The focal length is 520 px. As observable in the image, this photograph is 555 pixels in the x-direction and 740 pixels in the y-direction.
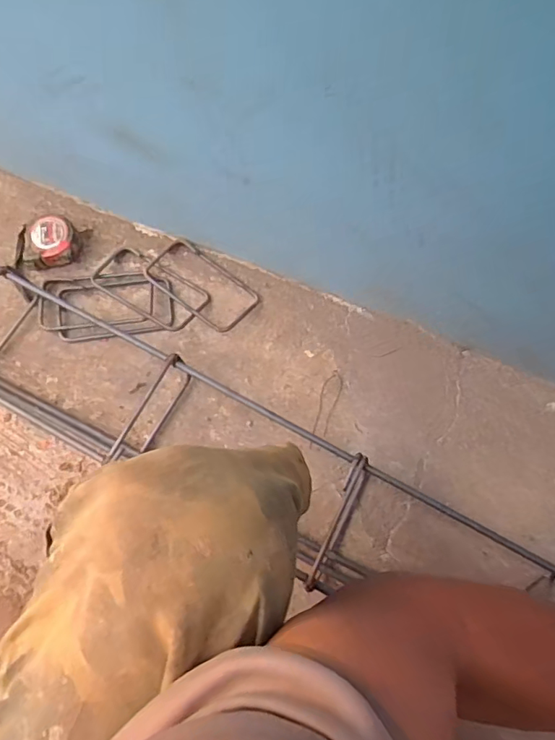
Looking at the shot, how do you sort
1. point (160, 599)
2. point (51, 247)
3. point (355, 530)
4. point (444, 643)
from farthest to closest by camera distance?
point (51, 247)
point (355, 530)
point (444, 643)
point (160, 599)

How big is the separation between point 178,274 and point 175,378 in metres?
0.149

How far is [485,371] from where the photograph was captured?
2.174ft

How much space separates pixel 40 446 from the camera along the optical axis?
63.4cm

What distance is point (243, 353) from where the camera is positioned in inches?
26.49

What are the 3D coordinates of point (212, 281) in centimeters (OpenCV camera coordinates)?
(-8.9, -12.0, 70.3)

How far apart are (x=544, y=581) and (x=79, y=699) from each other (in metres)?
0.539

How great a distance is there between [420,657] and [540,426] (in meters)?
0.487

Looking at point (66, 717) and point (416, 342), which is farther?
point (416, 342)

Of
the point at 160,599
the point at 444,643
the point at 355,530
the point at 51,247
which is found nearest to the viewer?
the point at 160,599

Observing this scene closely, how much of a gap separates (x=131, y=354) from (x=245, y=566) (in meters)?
0.492

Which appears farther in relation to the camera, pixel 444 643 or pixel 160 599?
pixel 444 643

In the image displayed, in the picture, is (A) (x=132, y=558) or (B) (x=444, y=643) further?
(B) (x=444, y=643)

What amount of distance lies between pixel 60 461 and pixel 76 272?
261mm

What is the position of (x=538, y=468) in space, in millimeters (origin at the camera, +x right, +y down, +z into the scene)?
(325, 123, 644)

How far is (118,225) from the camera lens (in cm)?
74.1

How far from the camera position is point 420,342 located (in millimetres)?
660

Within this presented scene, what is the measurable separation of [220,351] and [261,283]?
11.2cm

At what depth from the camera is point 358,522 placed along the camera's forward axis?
60.7 cm

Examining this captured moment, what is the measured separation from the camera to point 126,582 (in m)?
0.215

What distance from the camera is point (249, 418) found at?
64.4cm

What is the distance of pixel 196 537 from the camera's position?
8.74 inches

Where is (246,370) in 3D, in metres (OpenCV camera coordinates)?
(-0.040, 0.000, 0.665)
